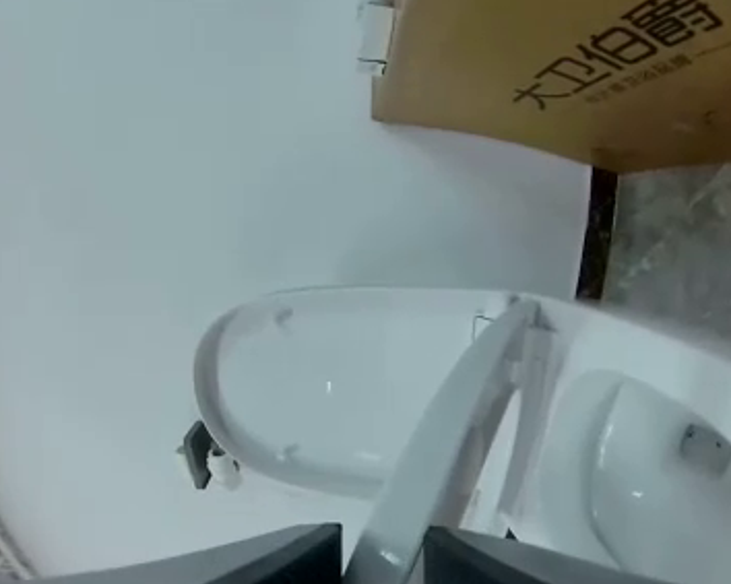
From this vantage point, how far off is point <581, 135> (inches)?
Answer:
21.6 inches
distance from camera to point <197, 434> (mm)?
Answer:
693 millimeters
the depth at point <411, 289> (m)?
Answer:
0.444 meters
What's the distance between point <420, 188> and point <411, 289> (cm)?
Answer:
35.5 centimeters
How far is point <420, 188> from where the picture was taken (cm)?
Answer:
70.9 centimeters
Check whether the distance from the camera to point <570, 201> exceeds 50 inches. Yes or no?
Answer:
No
